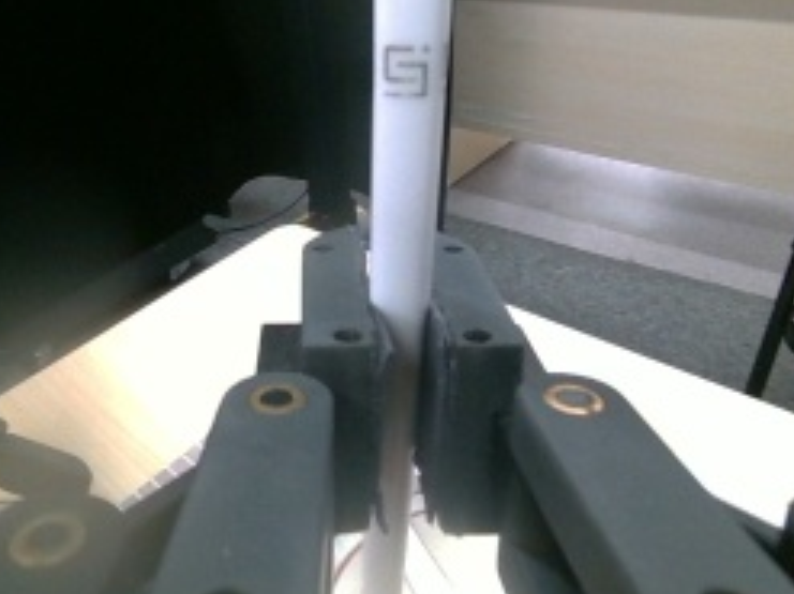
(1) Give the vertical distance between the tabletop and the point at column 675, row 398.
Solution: Around 0.0 cm.
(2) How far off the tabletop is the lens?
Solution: Around 36.6 cm.
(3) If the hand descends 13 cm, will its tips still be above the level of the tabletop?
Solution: Yes.
